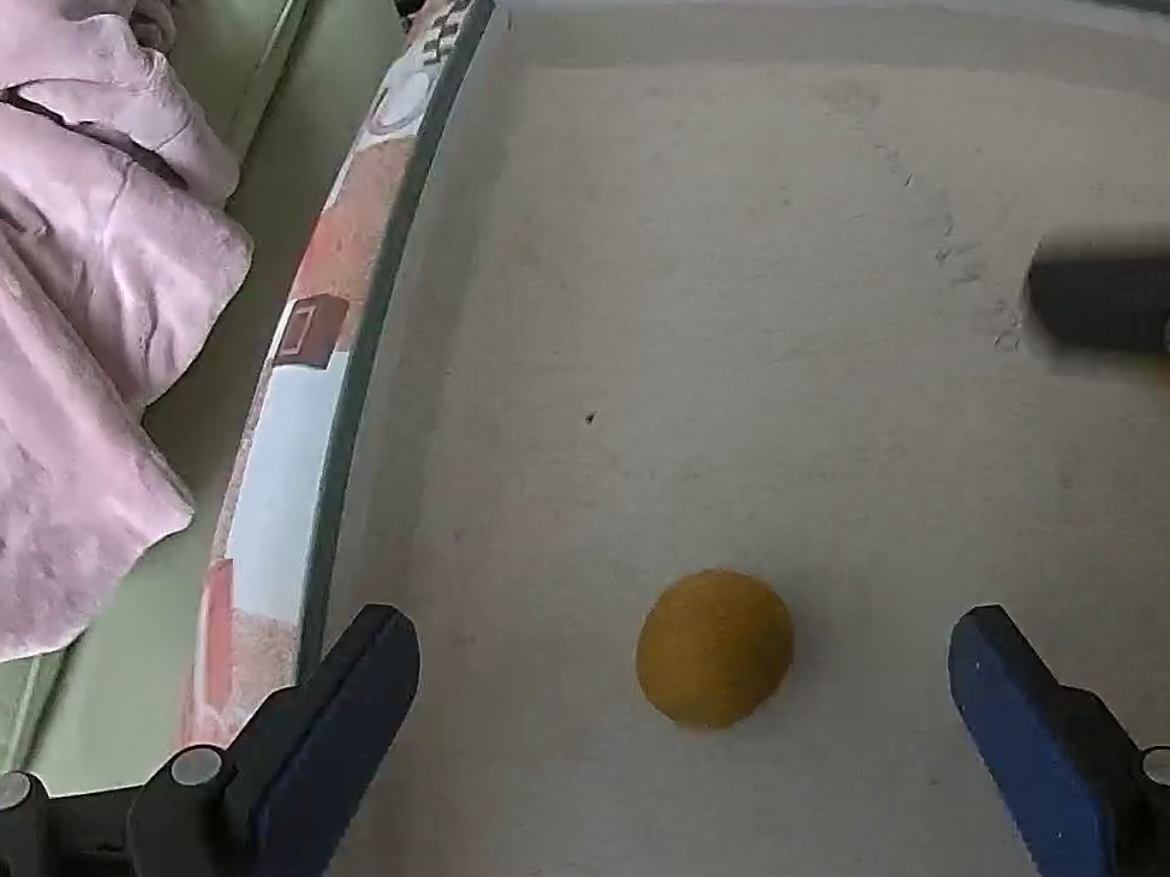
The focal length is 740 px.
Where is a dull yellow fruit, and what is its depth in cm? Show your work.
Location: (720, 642)
Edges: (648, 616), (780, 682)
Apparent span = √((780 − 648)² + (682 − 616)²) = 148 px
True span ≈ 2.4 cm
Depth = focal length × true span ÷ apparent span = 740 × 2.4 ÷ 148 = 12.0 cm
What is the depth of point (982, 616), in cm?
10.3
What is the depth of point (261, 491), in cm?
16.0
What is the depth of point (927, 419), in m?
0.141
